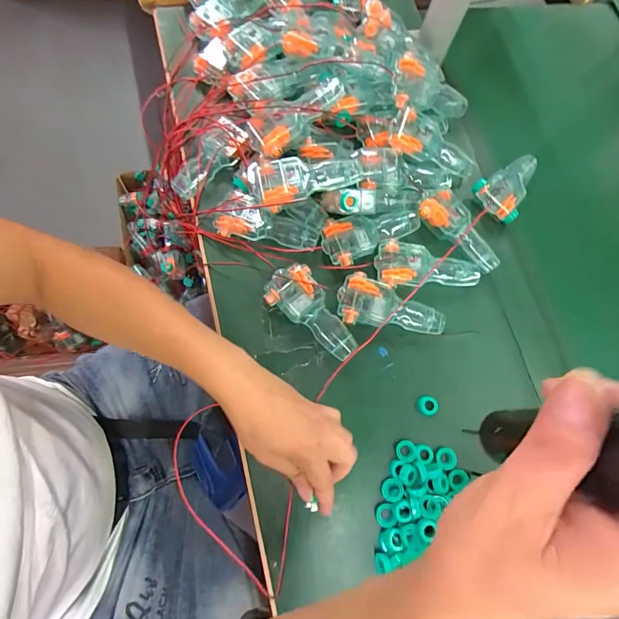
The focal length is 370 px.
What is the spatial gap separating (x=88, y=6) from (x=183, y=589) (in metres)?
1.974

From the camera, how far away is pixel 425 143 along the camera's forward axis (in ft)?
1.549

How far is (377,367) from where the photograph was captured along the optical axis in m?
0.440

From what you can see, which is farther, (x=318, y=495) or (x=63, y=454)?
(x=63, y=454)

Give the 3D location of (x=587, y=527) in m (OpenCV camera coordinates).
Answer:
(0.102, 0.080, 0.136)

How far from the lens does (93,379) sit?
517mm

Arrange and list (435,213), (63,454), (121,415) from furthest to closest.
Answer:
1. (121,415)
2. (435,213)
3. (63,454)

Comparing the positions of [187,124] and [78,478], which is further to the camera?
[187,124]

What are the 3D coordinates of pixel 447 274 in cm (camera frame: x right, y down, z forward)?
(17.0, -4.3, 45.7)

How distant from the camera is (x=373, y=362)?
1.442 ft

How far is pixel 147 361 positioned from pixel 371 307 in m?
0.334

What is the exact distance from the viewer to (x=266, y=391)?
33.0 centimetres

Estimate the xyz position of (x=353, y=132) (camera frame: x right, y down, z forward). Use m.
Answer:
(0.059, -0.237, 0.497)

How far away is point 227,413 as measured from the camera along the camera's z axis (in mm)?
328

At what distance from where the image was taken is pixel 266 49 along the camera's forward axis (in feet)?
1.546

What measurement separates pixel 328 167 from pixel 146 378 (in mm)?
380

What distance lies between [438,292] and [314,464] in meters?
0.253

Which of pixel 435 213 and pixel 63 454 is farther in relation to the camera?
pixel 435 213

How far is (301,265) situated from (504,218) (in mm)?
274

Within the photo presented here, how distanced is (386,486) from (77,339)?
84.0 cm

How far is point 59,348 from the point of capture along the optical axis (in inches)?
35.51

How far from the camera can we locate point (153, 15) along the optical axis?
1.784ft

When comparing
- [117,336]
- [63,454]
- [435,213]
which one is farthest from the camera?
[435,213]
